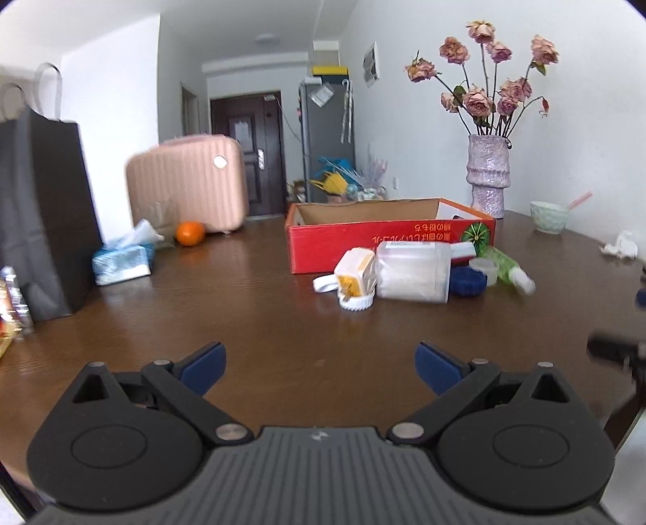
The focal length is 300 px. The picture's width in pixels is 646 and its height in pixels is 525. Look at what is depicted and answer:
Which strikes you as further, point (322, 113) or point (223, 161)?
point (322, 113)

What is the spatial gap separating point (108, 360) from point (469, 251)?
1.484 feet

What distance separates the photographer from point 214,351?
12.1 cm

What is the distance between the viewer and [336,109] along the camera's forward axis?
286.0cm

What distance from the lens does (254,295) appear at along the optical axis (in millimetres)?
364

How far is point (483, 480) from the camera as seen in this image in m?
0.04

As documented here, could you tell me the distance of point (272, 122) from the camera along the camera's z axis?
4349 mm

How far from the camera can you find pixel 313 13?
239.8 centimetres

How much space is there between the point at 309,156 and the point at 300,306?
2.97m

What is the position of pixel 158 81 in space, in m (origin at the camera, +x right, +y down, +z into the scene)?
(-1.555, -1.803, 2.159)

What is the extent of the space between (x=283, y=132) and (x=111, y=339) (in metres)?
4.74

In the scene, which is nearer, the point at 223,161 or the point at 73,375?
the point at 73,375

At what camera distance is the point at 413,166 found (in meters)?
1.71

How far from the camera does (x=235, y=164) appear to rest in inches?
25.04

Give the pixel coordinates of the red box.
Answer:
(365, 242)

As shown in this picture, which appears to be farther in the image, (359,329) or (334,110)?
(334,110)

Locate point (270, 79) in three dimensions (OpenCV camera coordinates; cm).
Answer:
(-80.4, -303.1, 406.9)

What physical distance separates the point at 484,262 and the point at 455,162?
3.558ft

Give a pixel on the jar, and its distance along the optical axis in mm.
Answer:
(412, 277), 314 mm
